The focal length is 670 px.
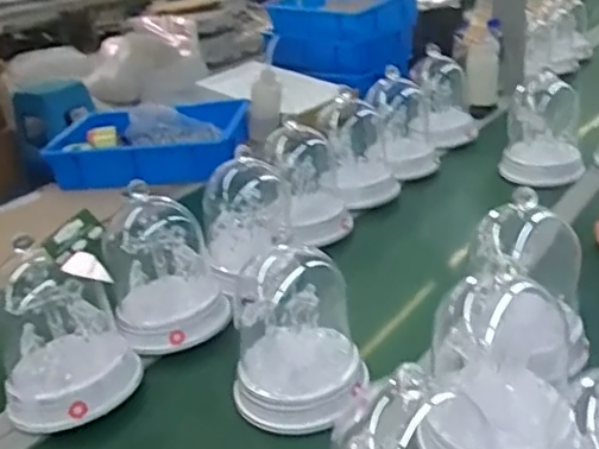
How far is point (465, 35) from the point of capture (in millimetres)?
2163

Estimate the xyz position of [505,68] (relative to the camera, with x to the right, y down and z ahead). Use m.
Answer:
(0.500, -0.379, 1.607)

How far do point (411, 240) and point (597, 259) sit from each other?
37.7 centimetres

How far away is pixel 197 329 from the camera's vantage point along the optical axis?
2.909 ft

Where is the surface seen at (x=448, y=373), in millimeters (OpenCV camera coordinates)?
(143, 143, 636)

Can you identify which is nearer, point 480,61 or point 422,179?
point 422,179

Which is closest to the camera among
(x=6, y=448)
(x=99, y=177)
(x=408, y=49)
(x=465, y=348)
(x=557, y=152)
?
(x=465, y=348)

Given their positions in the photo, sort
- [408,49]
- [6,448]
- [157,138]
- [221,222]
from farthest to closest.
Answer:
[408,49] > [157,138] > [221,222] > [6,448]

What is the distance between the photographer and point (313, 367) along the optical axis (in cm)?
73.3

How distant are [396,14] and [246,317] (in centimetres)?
129.6

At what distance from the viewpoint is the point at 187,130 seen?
1637 millimetres

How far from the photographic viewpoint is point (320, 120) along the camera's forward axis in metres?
1.232

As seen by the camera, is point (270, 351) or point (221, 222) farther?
point (221, 222)

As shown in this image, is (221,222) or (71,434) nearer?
(71,434)

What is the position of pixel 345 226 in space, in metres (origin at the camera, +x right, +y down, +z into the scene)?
(0.076, 0.003, 1.110)

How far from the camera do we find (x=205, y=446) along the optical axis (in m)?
0.754

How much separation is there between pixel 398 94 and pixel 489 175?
25.9cm

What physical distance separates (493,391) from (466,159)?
33.03 inches

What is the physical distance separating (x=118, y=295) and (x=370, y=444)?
0.532m

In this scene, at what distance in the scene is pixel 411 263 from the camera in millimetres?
1297

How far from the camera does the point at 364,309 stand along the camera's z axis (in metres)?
1.268

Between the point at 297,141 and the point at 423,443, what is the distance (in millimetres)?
608

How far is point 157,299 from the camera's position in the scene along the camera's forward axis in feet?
3.026
